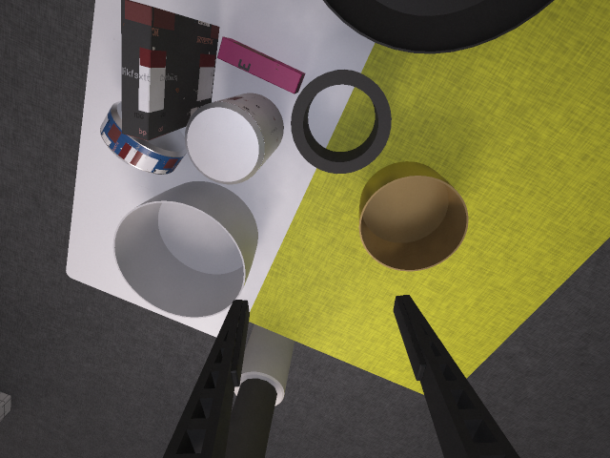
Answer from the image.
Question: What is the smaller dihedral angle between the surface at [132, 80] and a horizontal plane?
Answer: 0 deg

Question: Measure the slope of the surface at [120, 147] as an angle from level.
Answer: 3 deg

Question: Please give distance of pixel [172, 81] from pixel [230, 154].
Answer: 3.0 inches

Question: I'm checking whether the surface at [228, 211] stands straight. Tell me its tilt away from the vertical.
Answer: 4 deg

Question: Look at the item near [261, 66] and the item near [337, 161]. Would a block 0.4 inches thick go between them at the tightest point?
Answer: nope

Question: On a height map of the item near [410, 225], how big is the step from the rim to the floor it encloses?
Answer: 2.4 inches

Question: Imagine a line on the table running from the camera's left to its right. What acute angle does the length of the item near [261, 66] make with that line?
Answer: 23 deg

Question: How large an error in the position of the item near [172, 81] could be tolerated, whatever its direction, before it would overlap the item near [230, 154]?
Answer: 0.6 inches

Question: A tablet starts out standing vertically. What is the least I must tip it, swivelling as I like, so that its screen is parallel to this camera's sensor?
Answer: 63 deg

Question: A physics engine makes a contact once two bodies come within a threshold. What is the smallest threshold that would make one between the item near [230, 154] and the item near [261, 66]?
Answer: 0.8 inches

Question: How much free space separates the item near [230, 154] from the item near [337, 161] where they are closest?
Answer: 0.6 inches

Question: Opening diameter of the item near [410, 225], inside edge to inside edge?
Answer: 4.3 inches

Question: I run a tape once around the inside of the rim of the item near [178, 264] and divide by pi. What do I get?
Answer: 6.1 inches

